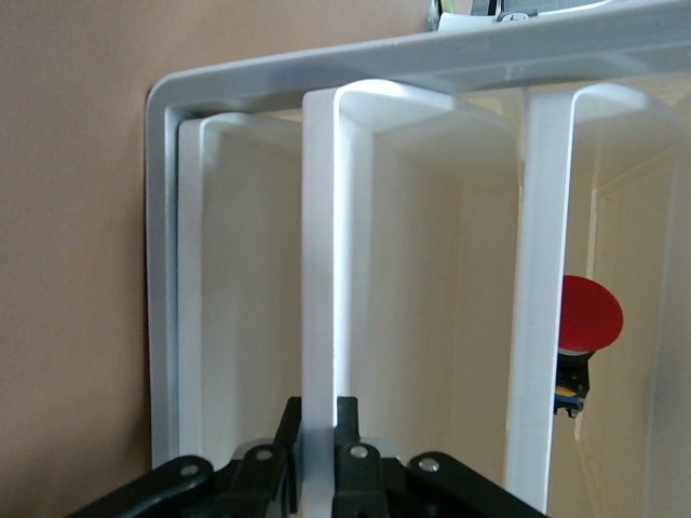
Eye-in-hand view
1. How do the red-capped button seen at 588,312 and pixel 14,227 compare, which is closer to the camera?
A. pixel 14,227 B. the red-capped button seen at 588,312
A
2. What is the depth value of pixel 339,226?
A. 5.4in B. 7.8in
A
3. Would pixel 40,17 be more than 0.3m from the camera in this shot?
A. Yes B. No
B
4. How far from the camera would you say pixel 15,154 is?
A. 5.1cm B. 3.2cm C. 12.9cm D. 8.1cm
C
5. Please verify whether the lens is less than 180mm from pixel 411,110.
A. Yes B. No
A
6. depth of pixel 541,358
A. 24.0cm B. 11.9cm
B
